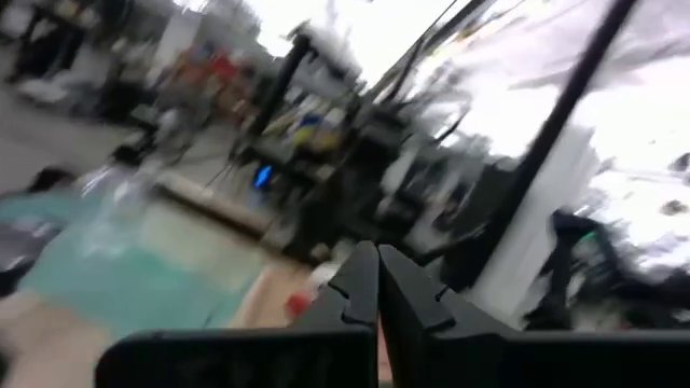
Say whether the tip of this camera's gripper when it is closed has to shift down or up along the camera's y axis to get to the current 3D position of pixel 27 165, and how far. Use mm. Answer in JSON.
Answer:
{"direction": "up", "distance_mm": 184}

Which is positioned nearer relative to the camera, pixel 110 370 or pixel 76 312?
pixel 110 370

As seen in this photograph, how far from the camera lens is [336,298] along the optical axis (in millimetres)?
70

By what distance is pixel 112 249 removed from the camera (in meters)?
0.383

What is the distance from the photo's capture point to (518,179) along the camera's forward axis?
681 mm

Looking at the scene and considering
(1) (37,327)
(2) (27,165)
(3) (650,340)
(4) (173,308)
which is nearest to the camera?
(3) (650,340)

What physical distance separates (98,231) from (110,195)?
0.077 meters

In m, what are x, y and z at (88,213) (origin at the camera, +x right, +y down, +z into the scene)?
(-0.311, 0.020, 0.415)

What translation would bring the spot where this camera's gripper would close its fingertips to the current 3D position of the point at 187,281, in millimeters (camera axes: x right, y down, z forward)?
(-195, 78, 289)

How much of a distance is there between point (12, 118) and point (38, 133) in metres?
0.188

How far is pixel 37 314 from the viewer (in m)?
0.278

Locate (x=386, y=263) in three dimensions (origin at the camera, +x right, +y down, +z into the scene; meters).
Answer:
(0.010, 0.017, 0.090)

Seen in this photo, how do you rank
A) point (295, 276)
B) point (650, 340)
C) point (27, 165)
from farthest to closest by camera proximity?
1. point (27, 165)
2. point (295, 276)
3. point (650, 340)

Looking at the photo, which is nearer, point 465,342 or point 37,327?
point 465,342

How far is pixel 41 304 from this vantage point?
0.943 feet

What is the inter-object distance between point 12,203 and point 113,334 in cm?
21.1

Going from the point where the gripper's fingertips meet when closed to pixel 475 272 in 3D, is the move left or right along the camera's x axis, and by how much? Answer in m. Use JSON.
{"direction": "right", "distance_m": 0.265}

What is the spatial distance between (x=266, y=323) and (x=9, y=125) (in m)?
2.567

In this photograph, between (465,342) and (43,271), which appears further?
(43,271)

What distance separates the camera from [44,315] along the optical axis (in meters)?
0.280

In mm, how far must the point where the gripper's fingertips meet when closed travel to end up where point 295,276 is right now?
435

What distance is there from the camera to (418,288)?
7.5 centimetres

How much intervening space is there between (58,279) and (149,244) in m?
0.112

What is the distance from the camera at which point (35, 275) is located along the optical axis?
0.308m

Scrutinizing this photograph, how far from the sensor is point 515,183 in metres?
0.686

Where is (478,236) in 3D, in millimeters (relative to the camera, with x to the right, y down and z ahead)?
(276, 84, 740)
